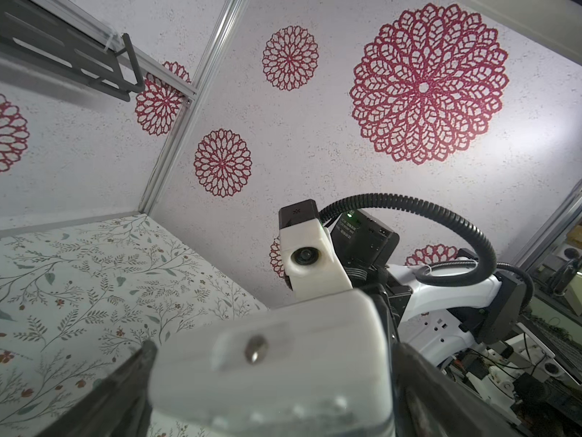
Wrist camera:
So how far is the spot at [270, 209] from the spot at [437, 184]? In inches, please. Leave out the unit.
19.2
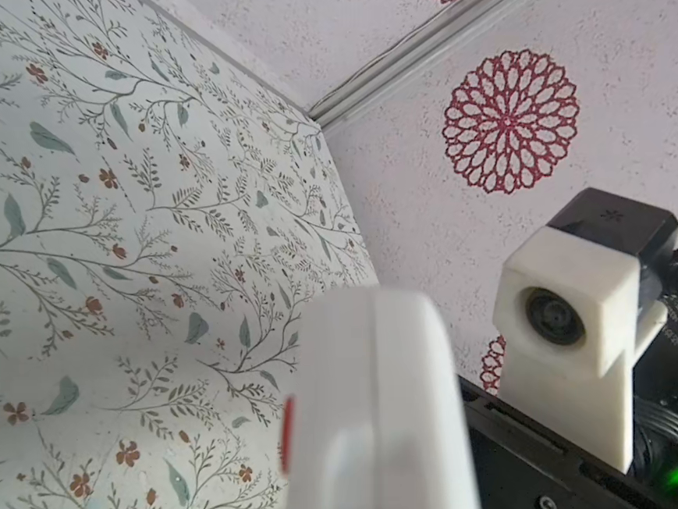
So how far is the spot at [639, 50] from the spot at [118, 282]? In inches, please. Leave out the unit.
29.7
